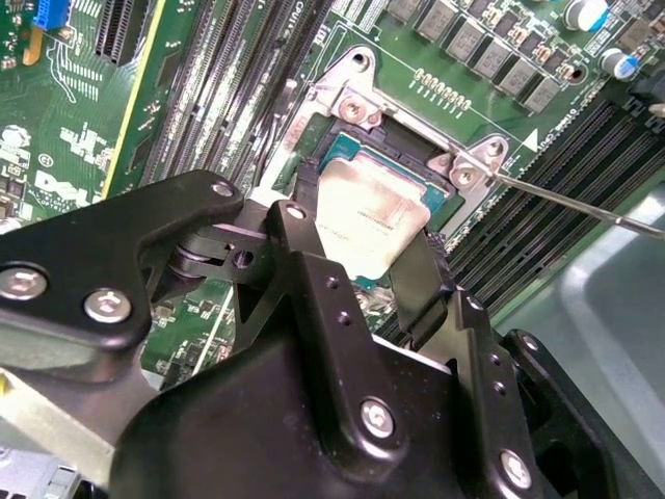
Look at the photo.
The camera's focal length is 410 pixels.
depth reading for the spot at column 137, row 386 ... 63mm
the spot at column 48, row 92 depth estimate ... 137mm
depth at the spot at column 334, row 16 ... 122mm
